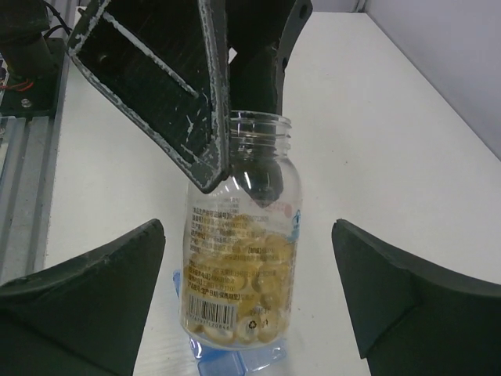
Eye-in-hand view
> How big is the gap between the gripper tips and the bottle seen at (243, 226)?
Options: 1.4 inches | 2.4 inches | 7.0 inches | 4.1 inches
1.4 inches
